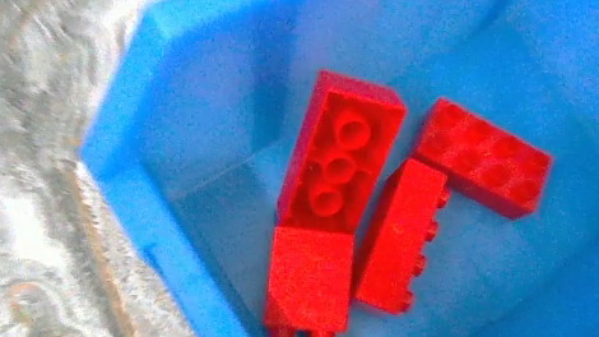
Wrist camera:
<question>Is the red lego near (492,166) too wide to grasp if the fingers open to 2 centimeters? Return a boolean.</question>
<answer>true</answer>
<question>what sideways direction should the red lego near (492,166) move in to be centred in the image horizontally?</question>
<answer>left</answer>
